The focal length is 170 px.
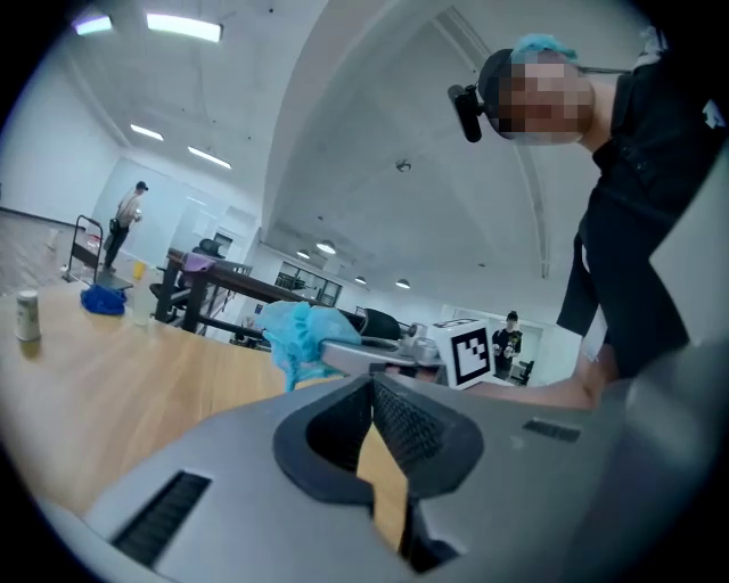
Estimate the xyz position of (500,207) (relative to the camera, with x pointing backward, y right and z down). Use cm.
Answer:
(-233.7, 228.6, -138.2)

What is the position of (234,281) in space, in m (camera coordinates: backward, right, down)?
(-0.653, -0.590, -0.030)

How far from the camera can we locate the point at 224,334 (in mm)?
1821

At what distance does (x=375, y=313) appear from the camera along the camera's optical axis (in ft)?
3.002

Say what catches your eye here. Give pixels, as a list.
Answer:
- wad [299, 338]

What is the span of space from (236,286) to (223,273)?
79 millimetres

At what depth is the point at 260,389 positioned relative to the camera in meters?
0.438

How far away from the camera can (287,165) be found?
1.563 meters

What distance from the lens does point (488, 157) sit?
167.6 cm

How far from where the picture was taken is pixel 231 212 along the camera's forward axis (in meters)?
4.035

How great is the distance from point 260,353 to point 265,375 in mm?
155

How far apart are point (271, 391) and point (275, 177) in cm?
232.1

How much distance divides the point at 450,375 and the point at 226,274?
853 millimetres

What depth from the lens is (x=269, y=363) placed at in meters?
0.607

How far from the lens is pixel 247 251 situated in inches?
166.00
